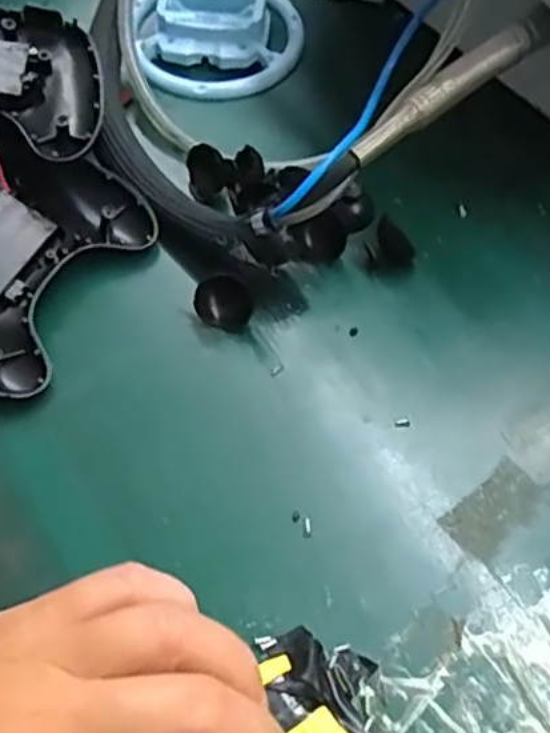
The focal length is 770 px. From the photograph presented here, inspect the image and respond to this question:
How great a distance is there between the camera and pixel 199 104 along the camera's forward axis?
0.440m

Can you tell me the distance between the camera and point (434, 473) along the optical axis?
319 mm

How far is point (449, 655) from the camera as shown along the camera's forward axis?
0.921ft

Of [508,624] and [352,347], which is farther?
[352,347]

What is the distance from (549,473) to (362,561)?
89mm

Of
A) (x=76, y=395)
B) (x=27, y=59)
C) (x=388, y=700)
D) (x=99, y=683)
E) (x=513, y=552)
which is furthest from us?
(x=27, y=59)

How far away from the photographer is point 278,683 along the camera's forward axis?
259 millimetres

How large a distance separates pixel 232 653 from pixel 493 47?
0.282 meters

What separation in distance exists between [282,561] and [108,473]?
0.274ft

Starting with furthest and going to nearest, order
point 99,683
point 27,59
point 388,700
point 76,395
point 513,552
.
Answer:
point 27,59 → point 76,395 → point 513,552 → point 388,700 → point 99,683

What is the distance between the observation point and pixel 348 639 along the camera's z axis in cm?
28.3

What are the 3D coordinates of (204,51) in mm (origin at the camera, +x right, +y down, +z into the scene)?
(-39, -176, 450)

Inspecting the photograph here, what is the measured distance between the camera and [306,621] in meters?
0.286

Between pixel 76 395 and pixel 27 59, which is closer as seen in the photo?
pixel 76 395

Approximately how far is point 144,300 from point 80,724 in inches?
9.07

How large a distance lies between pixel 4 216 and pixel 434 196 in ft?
0.696

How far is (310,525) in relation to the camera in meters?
0.306

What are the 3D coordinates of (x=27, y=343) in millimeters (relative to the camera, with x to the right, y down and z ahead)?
(-109, -9, 344)

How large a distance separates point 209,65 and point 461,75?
16.6 centimetres

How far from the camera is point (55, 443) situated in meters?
0.331

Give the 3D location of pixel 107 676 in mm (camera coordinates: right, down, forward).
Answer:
(-41, 75, 181)

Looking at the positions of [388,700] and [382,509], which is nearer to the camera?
[388,700]

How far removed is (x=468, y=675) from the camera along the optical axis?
27.7 centimetres
